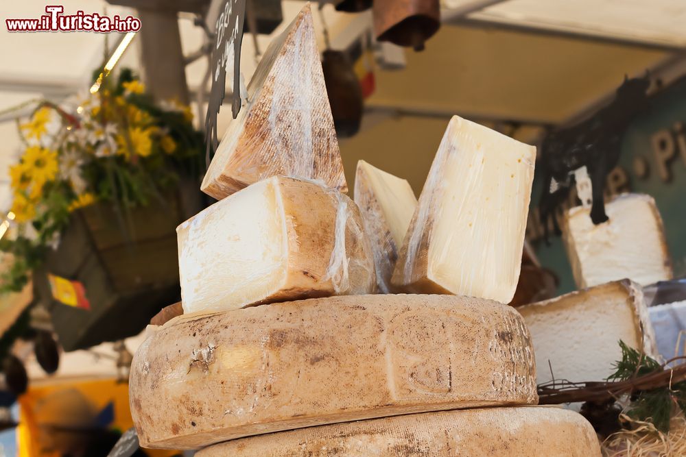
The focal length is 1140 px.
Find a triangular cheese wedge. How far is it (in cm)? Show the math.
Pixel: (469, 217)
Edge pixels: (447, 292), (494, 131)
Span in the image = sqrt((494 - 447)^2 + (292 - 131)^2) = 168 px
Actual span ≈ 13.9 cm
Depth = focal length * actual span / span in the image = 1140 * 13.9 / 168 = 94.3 cm
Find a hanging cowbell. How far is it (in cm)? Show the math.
Pixel: (343, 92)
Edge pixels: (334, 51), (351, 136)
Span in the image = sqrt((351 - 334)^2 + (136 - 51)^2) = 87 px
Actual span ≈ 12.1 cm
Depth = focal length * actual span / span in the image = 1140 * 12.1 / 87 = 158.6 cm
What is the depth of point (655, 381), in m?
0.946
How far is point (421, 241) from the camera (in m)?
0.930
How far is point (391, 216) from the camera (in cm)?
103.1
